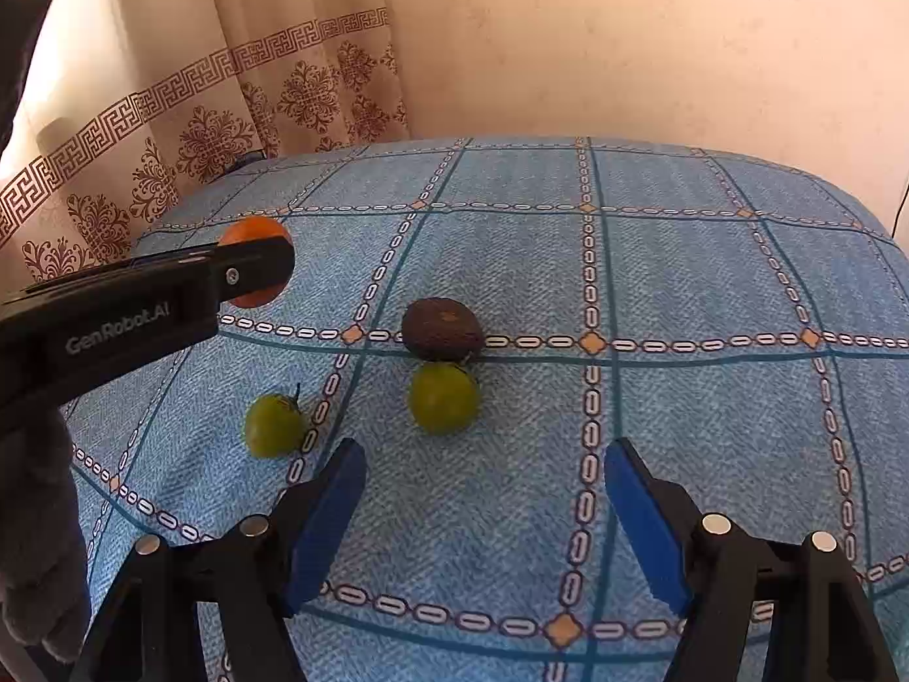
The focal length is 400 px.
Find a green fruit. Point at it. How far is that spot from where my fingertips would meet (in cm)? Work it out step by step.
Where the fingertips would meet: pixel (485, 452), depth ≈ 12.9 cm
Green fruit: pixel (444, 395), depth ≈ 16.0 cm
Forward = object depth − fingertip depth = 16.0 − 12.9 = 3.1 cm
Right of the fingertips ≈ -1.6 cm
Down from the fingertips ≈ -1.5 cm
Distance = √(forward² + right² + down²) = √(3.1² + (-1.6)² + (-1.5)²) = 3.8 cm
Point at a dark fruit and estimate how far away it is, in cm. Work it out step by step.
Position in the image: (440, 330)
Opposite edges: (401, 329), (481, 329)
Size in the image = 481 − 401 = 80 px
Actual size ≈ 3.6 cm
Depth = focal length × actual size ÷ size in the image = 400 × 3.6 ÷ 80 = 18.0 cm
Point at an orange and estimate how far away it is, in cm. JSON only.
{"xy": [251, 227], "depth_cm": 14.0}
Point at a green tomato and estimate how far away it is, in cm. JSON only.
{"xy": [274, 431], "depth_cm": 15.8}
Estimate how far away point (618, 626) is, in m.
0.109
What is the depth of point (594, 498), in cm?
14.3
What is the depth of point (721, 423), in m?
0.153
